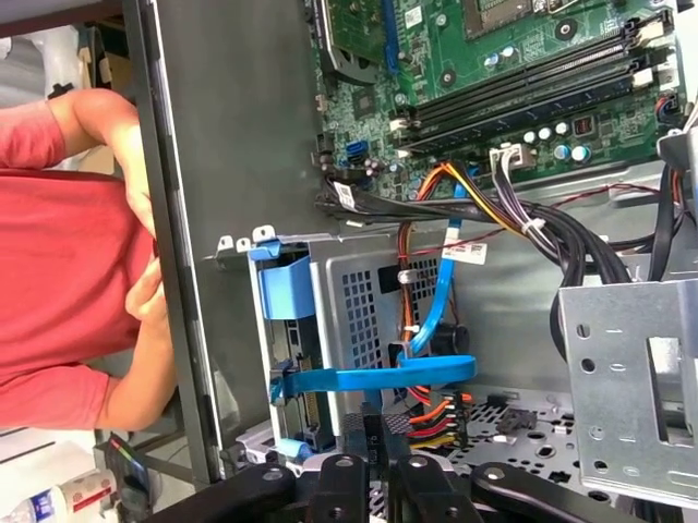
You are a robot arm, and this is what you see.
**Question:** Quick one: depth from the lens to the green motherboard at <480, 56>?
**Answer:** Maybe 27.8 cm.

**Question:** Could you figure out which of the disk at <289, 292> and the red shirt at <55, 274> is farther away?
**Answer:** The farther one is the red shirt.

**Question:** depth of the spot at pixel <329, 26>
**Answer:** Roughly 26.9 cm from the viewpoint.

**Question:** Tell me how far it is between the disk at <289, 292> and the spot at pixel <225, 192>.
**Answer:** Just about 10.6 cm.

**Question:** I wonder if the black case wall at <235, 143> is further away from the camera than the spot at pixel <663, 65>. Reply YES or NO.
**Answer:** YES

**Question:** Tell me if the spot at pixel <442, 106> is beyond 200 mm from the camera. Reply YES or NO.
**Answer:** YES

